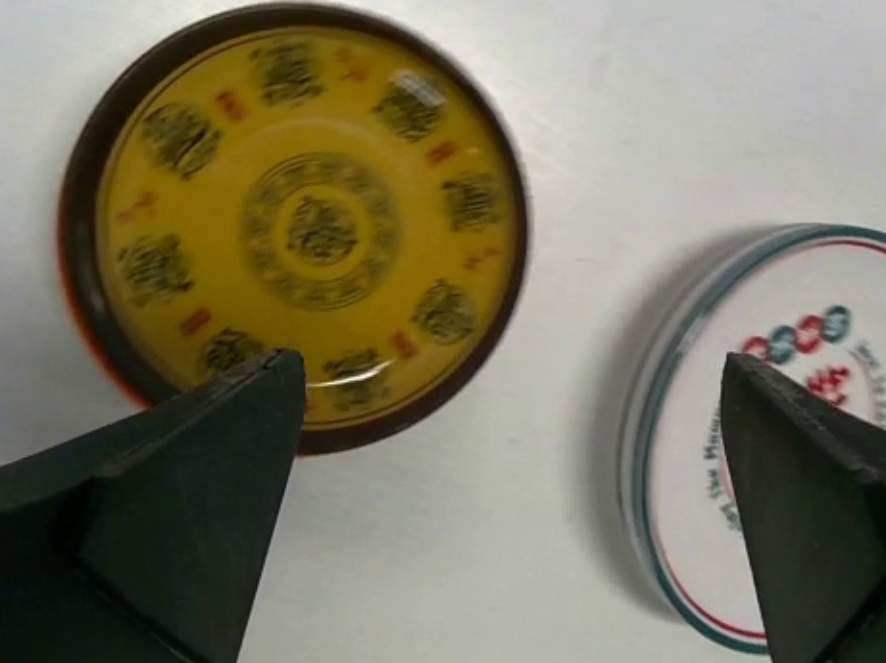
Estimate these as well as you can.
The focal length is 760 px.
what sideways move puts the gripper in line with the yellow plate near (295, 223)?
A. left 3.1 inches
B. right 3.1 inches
A. left 3.1 inches
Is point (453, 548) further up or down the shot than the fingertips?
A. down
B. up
A. down
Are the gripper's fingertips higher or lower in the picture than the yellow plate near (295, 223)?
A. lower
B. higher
A. lower
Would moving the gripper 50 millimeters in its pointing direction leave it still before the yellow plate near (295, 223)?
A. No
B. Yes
B. Yes
